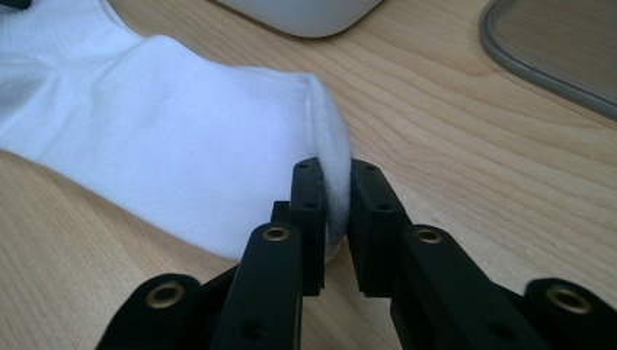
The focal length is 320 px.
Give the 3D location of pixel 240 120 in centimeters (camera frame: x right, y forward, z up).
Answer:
(-2.8, 13.4, 2.3)

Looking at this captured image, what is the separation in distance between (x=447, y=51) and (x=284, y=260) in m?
0.152

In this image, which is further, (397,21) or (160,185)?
(397,21)

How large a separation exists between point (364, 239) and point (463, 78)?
118 millimetres

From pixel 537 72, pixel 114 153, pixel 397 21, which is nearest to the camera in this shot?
pixel 114 153

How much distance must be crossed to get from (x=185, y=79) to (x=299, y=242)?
4.51 inches

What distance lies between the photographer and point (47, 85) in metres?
0.159

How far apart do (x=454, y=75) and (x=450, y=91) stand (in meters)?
0.012

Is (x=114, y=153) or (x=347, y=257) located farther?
(x=114, y=153)

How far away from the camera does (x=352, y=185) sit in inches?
3.68

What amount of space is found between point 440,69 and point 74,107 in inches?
6.98

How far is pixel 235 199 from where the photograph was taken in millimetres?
110

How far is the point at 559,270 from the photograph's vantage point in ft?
0.355

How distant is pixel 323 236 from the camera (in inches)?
3.03

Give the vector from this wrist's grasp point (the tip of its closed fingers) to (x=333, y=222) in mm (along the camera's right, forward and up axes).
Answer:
(-1, -18, -8)

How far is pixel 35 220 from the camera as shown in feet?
0.418

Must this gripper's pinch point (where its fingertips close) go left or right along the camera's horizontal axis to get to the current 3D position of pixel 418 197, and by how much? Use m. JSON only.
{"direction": "right", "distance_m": 0.035}

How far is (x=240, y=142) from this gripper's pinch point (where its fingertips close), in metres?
0.043

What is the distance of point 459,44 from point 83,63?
0.201 m

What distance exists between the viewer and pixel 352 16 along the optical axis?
6.48 inches

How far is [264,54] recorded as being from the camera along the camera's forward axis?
17.1cm

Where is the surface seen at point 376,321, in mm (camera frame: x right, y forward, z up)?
(22, 103, -48)

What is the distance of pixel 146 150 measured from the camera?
0.125 m

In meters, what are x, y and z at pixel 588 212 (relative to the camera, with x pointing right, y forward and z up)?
(0.105, 0.118, -0.014)

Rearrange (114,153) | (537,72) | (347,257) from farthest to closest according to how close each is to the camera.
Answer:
(537,72), (114,153), (347,257)

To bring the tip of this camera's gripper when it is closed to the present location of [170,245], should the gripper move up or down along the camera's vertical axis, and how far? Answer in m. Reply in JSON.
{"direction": "down", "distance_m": 0.018}

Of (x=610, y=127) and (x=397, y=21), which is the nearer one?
(x=610, y=127)
